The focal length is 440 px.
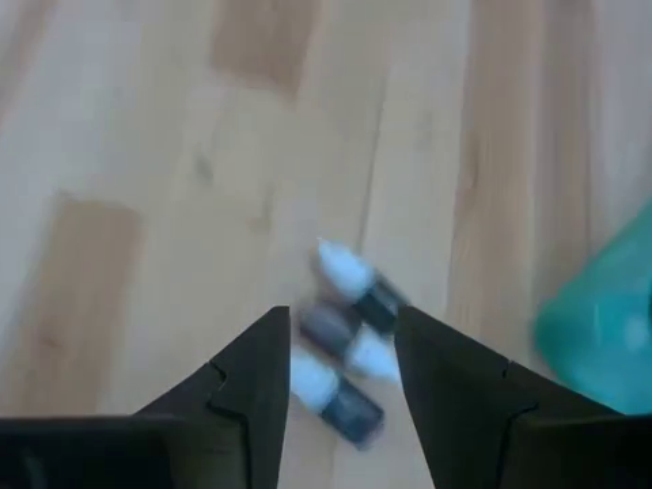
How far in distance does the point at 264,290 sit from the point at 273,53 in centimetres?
12.2

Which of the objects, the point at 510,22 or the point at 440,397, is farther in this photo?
the point at 510,22

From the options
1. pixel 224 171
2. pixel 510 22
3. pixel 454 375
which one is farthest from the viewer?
pixel 510 22

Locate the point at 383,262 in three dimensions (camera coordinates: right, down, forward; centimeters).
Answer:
(2.7, 0.9, 20.9)

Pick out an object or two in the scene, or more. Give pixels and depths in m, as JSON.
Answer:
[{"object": "bottles", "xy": [341, 340], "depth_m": 0.178}]

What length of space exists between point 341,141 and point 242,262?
0.079 meters

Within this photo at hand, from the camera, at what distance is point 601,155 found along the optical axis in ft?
0.847

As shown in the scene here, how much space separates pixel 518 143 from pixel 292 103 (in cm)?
12.5

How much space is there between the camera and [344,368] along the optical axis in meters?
0.190

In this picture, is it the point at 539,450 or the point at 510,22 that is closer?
the point at 539,450

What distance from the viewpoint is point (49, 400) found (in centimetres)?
16.1

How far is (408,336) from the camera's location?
0.313 feet

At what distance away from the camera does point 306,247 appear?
0.202 m

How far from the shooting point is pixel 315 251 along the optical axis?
0.202 metres

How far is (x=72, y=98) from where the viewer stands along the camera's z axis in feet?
0.634

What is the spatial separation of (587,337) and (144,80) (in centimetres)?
22.2

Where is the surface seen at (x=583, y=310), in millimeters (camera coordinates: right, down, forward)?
(105, 27, 186)

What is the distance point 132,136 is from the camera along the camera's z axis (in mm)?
195
